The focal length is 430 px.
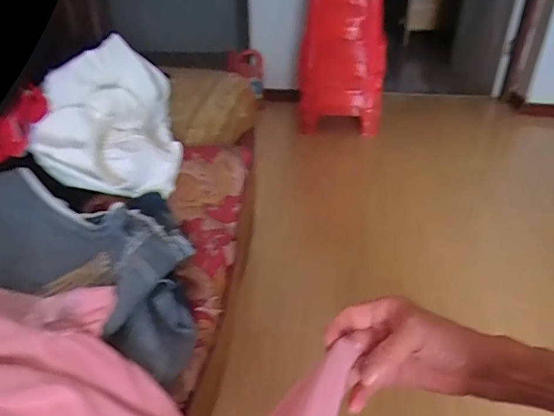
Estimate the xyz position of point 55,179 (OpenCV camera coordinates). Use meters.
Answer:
(-0.309, -0.040, 0.603)

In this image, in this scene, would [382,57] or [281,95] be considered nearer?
[382,57]

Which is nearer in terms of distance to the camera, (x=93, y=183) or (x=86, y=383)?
(x=86, y=383)

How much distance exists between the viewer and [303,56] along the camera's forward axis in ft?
6.092

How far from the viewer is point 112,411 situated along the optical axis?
359 millimetres

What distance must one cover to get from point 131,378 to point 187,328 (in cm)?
9.3

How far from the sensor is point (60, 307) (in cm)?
39.5

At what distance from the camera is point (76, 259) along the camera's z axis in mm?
473

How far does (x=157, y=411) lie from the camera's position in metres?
0.387

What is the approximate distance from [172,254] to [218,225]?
112 millimetres

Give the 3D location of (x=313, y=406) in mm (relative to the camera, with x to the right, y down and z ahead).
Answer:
(28, 151, 330)

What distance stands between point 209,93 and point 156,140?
7.95 inches

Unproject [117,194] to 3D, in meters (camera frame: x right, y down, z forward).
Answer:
(-0.215, -0.018, 0.583)

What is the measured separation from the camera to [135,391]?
0.383 metres

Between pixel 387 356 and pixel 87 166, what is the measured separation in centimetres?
45.5

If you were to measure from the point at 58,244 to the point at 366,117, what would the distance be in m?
1.941

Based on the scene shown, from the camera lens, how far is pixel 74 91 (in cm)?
64.6

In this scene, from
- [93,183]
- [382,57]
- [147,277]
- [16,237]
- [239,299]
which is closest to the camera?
[147,277]

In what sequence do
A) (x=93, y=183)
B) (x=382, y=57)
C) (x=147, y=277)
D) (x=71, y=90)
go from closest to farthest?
(x=147, y=277)
(x=93, y=183)
(x=71, y=90)
(x=382, y=57)

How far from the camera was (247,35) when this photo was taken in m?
2.357

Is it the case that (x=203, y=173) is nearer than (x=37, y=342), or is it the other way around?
(x=37, y=342)

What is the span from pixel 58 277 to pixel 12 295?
0.055m

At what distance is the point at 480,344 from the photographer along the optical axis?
33.1cm
